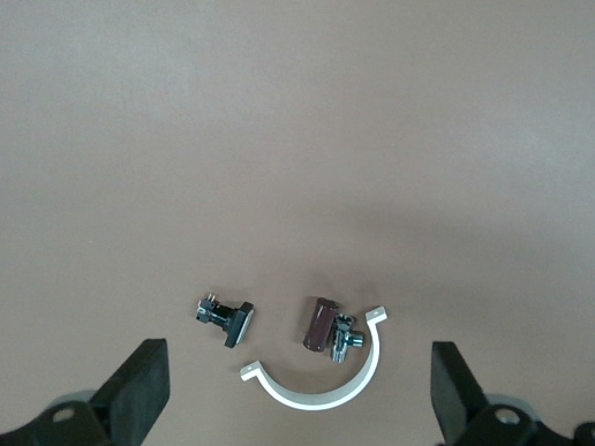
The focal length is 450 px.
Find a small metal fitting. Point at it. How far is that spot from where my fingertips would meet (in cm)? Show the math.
Where the fingertips would meet: at (299, 366), depth ≈ 16.4 cm
Small metal fitting: at (233, 319), depth ≈ 54.2 cm
Forward = object depth − fingertip depth = 54.2 − 16.4 = 37.8 cm
Right of the fingertips ≈ -10.4 cm
Down from the fingertips ≈ 8.6 cm
Total distance = √(forward² + right² + down²) = √(37.8² + (-10.4)² + 8.6²) = 40.1 cm
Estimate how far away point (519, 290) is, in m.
0.591
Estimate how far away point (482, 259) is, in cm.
58.1
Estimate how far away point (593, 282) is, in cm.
59.8
